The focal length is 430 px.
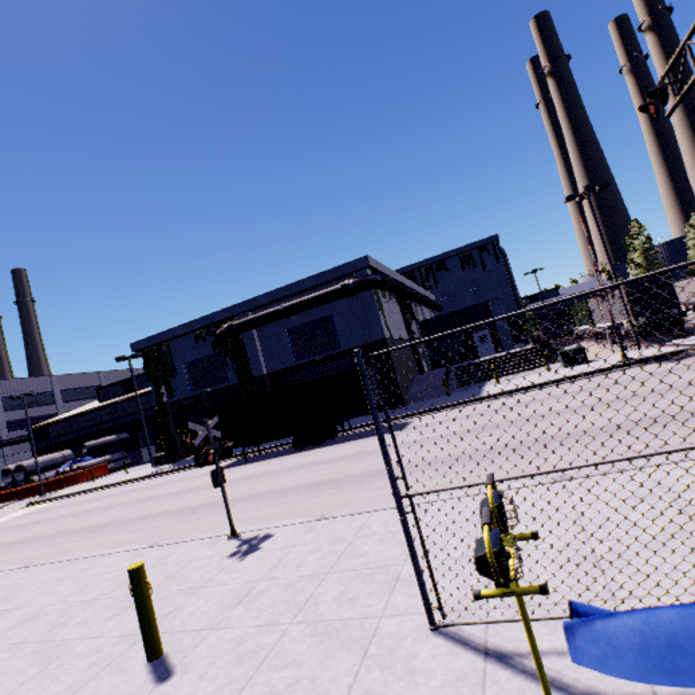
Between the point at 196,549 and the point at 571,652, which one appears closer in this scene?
the point at 571,652

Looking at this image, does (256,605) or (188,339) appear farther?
(188,339)

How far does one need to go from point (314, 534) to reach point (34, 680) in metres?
4.60

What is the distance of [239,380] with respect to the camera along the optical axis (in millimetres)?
33930

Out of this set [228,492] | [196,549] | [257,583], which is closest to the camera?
[257,583]

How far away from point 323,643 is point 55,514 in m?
27.2

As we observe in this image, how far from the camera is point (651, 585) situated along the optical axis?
4392 millimetres

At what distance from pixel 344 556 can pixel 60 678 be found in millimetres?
4146

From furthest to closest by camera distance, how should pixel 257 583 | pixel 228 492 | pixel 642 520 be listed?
pixel 228 492 → pixel 257 583 → pixel 642 520

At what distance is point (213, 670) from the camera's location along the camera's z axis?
16.5ft

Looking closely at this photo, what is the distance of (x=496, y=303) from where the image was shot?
40.2 metres

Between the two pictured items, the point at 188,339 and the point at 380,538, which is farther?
the point at 188,339

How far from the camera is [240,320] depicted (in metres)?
32.1

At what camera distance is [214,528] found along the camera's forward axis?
1239 centimetres

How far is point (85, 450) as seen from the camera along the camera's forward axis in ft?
149

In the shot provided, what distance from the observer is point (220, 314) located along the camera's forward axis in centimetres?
3325

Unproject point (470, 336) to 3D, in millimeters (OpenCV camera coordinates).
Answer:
(11887, -1083, 41281)

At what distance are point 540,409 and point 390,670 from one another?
47.2 feet

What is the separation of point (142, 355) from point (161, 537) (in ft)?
88.5

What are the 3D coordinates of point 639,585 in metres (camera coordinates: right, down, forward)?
(2.73, 2.22, 4.05)

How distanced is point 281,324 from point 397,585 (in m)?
28.0

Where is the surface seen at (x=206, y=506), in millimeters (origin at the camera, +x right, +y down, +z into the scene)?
(-5102, 5770, 15693)

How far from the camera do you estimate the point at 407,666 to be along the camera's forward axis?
4.22m
